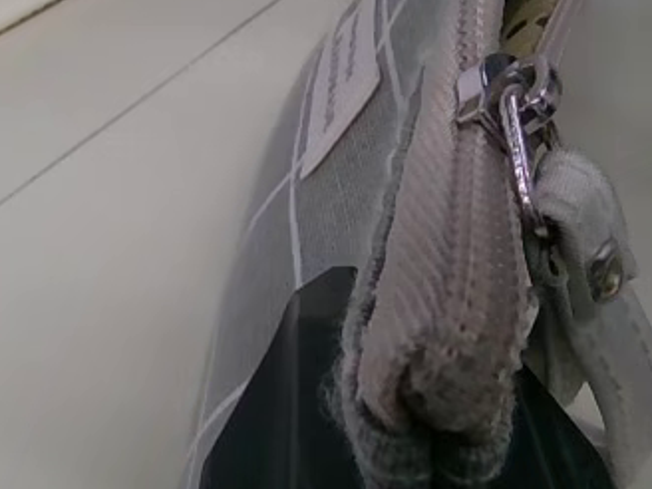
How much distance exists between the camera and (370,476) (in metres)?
0.061

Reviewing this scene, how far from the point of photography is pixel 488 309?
6.1 centimetres

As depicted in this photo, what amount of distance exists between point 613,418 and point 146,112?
0.220 meters

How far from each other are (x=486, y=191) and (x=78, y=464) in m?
0.131

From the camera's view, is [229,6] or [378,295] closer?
[378,295]

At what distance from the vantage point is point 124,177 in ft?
0.815

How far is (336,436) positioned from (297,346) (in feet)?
0.033

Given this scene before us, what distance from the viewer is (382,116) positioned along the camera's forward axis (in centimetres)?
12.0

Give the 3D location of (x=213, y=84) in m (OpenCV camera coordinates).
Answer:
(-0.040, -0.057, 0.276)

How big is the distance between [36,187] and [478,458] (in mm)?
229

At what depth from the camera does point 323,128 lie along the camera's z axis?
0.137m

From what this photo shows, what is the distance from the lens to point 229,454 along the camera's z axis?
6.7cm

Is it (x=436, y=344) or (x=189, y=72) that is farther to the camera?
(x=189, y=72)

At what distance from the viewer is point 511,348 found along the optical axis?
0.061 meters

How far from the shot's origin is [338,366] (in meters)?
0.068

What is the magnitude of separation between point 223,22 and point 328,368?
0.875 ft

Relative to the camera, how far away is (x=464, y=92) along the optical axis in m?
0.078

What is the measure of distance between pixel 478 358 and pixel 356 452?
12 millimetres

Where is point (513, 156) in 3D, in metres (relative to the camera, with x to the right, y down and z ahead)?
(0.017, -0.008, 0.072)

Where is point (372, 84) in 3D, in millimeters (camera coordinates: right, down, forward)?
(7, -26, 125)
